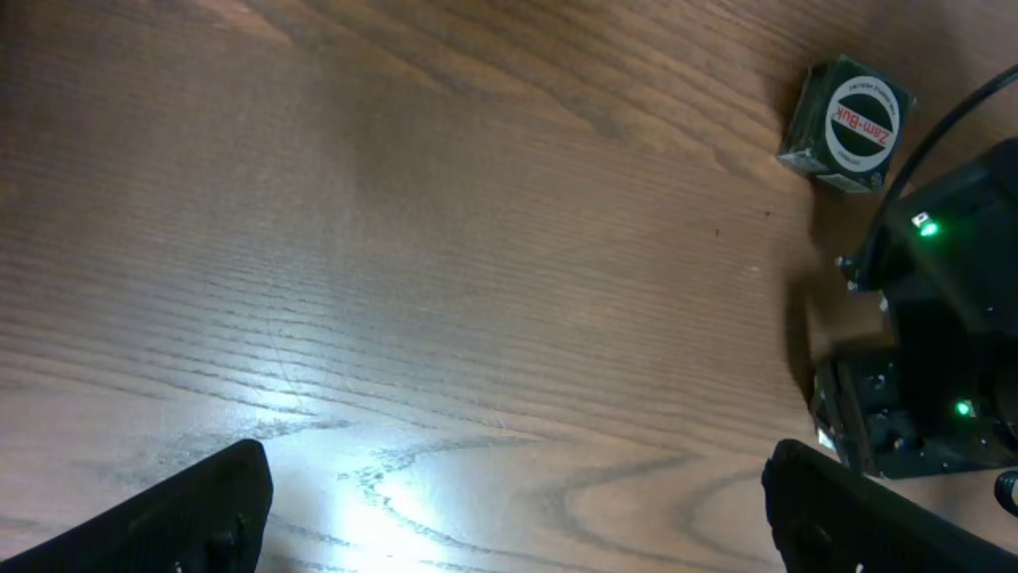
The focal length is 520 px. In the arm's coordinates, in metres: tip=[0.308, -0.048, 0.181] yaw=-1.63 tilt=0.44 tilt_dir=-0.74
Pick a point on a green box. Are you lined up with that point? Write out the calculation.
Green box: pixel (853, 109)
Where the gripper would land: (409, 310)
Offset right in the image ≈ 0.260 m
Offset up in the image ≈ 0.119 m
Image right, in the arm's axes = (cos(yaw), sin(yaw)) = (cos(-1.63), sin(-1.63)) = (-0.059, -0.998)
Image up, in the arm's axes = (-sin(yaw), cos(yaw)) = (0.998, -0.059)
Move = offset right × image right + offset up × image up = 0.260 × (-0.059, -0.998) + 0.119 × (0.998, -0.059) = (0.103, -0.267) m
Target = tip + move = (0.308, -0.048) + (0.103, -0.267) = (0.411, -0.315) m
Length of the move = √(0.103² + (-0.267)²) = 0.286 m
Lined up (within 0.02 m)? 0.286 ≥ 0.02, so no
